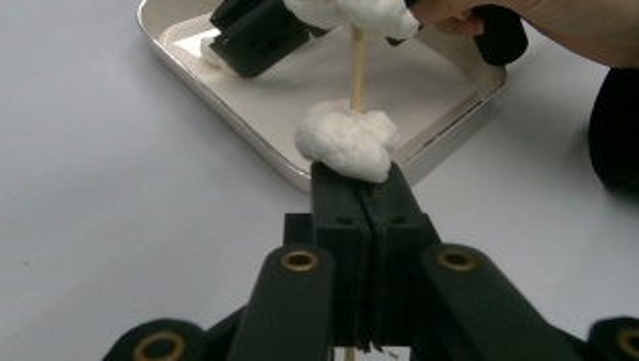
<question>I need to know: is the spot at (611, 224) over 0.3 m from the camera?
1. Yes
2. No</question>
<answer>2. No</answer>
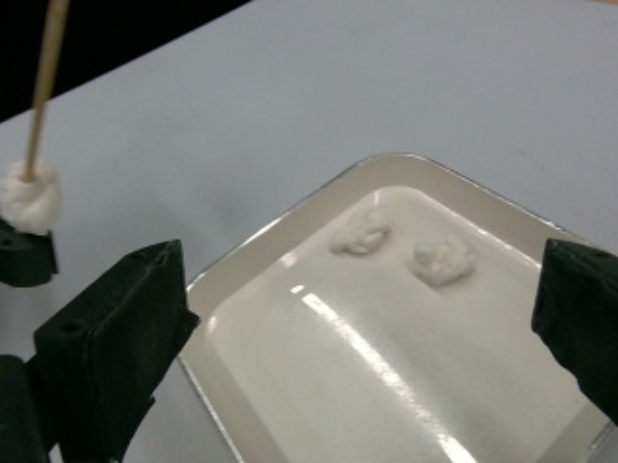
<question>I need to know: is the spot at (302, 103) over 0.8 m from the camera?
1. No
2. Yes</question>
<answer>1. No</answer>
